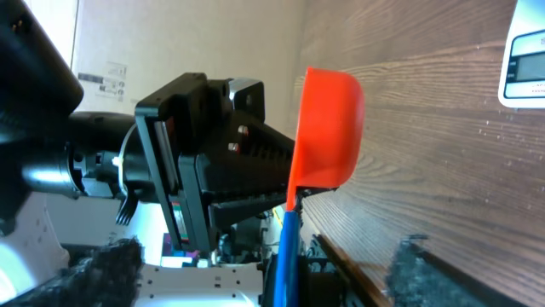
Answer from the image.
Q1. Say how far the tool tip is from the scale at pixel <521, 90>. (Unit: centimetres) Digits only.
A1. 28.2

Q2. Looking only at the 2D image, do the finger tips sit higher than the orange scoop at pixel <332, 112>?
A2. no

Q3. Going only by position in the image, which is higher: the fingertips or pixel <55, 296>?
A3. the fingertips

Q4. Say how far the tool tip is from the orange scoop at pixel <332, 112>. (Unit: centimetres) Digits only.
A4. 6.6

